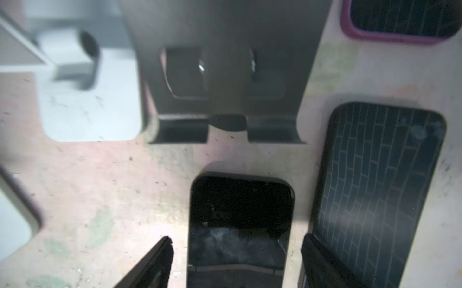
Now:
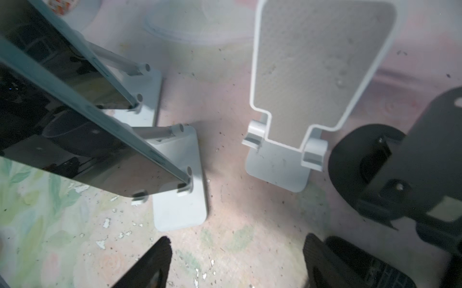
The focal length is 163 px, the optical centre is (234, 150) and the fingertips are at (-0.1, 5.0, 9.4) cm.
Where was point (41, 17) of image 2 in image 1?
out of view
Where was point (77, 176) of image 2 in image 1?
out of view
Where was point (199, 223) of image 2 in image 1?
[28, 241]
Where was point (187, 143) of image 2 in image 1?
out of view
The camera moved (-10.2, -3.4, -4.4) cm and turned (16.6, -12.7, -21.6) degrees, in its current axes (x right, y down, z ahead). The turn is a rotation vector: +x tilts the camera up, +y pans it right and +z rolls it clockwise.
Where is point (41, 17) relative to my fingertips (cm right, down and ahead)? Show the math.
In image 1: out of view, so can't triangulate
Depth by eye ≈ 10.8 cm
Right of the camera ≈ -12.8 cm
Down from the camera ≈ -8.3 cm
From the fingertips = (right, down, depth) − fingertips = (-12.8, -8.3, 10.8) − (-0.1, 5.0, 9.4) = (-12.7, -13.3, 1.4) cm
Is that point where the fingertips would close? no
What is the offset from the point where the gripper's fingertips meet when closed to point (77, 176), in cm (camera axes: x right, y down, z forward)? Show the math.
In image 1: out of view, so can't triangulate
Depth by eye ≈ 10.7 cm
Right of the camera = (x − centre x) × depth / focal length = (77 − 234) × 10.7 / 163 = -10.3 cm
Down from the camera = (y − centre y) × depth / focal length = (176 − 150) × 10.7 / 163 = 1.7 cm
From the fingertips = (right, down, depth) − fingertips = (-10.3, 1.7, 10.7) − (-0.1, 5.0, 9.4) = (-10.2, -3.3, 1.3) cm
Is that point where the fingertips would close? no
